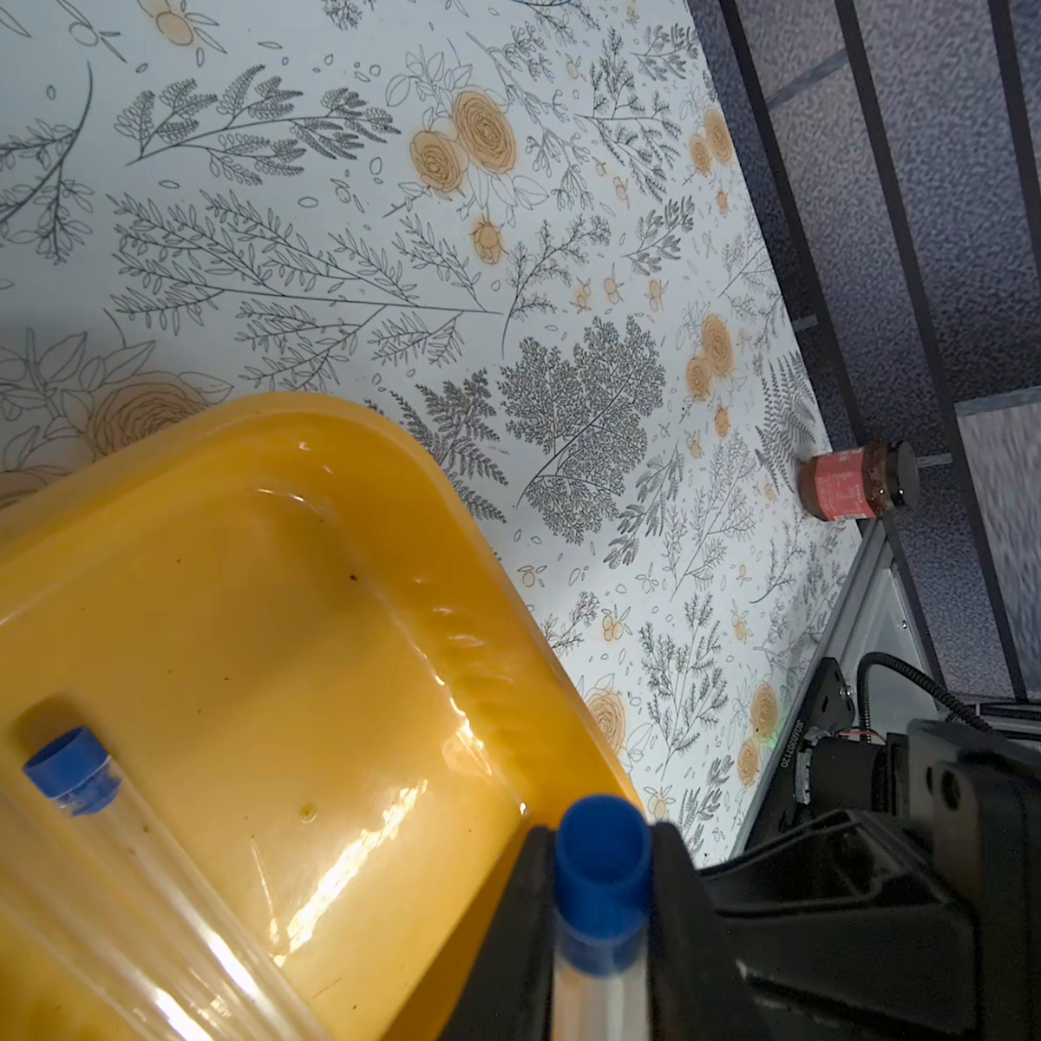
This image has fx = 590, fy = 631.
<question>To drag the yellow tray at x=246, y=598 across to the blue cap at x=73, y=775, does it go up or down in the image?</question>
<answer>down</answer>
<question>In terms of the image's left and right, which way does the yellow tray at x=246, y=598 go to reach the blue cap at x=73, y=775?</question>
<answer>left</answer>
